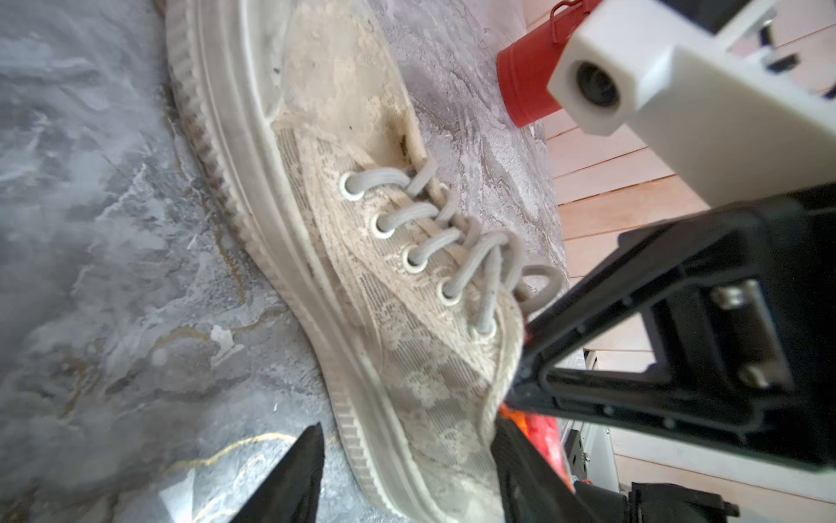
To be level with the beige shoe, the gripper must still advance 2 cm.
Right now, the red cup is 37 cm from the gripper tips.
